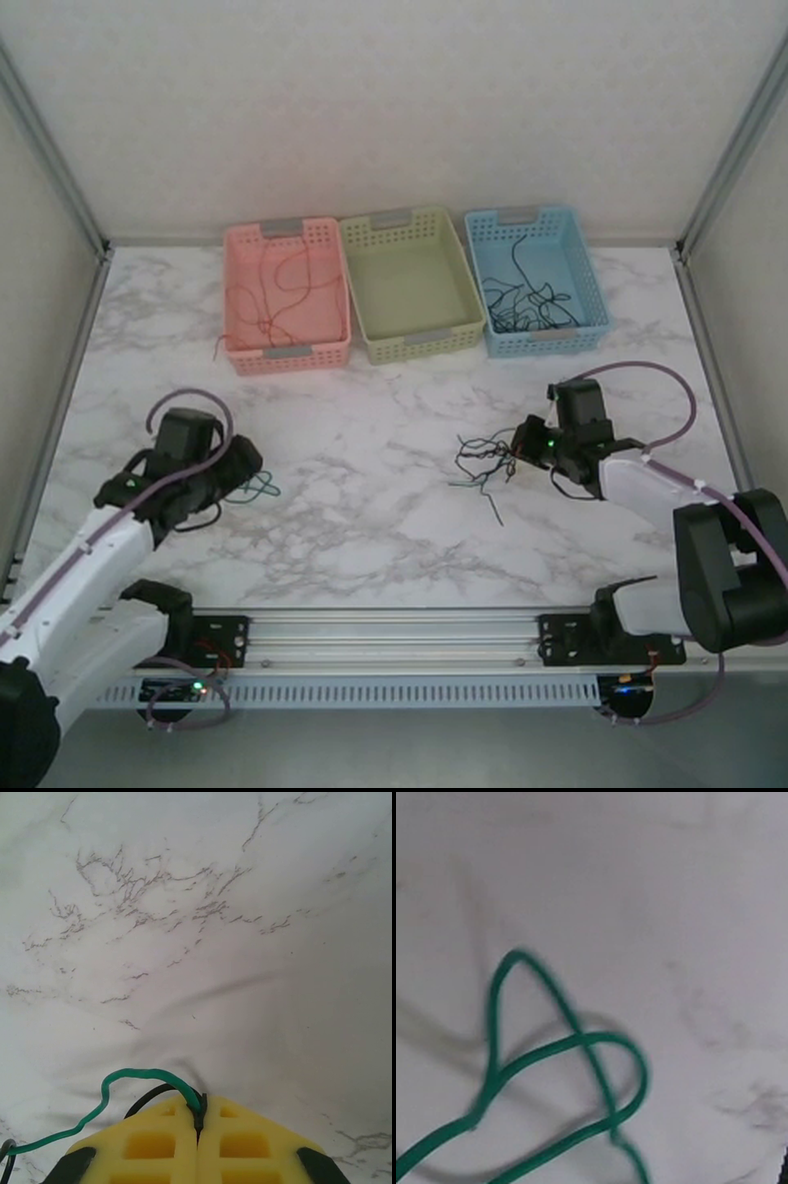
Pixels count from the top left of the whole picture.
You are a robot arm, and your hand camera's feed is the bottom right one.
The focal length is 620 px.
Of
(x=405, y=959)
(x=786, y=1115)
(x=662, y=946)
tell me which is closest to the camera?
(x=405, y=959)

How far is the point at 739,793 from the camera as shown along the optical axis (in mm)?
177

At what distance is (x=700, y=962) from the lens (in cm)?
17.7

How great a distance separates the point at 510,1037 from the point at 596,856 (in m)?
0.051

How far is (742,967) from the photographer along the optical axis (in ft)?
0.600

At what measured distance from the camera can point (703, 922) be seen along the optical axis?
0.176 m

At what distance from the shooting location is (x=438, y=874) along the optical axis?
144mm

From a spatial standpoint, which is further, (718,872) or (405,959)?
(718,872)

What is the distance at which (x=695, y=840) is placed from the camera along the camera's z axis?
0.172m

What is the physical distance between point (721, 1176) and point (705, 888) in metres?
0.085

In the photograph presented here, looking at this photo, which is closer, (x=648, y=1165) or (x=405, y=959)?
(x=405, y=959)

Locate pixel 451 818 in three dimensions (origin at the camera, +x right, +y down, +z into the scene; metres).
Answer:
(-0.033, -0.040, 0.144)

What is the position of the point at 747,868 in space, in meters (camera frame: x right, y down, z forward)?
(0.045, -0.035, 0.180)

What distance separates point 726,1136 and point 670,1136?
0.020 m

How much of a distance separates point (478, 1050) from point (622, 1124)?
46 mm

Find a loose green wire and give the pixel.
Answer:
[494, 1026]

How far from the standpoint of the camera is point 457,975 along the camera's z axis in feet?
0.485

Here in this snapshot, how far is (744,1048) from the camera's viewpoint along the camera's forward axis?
18.6 cm
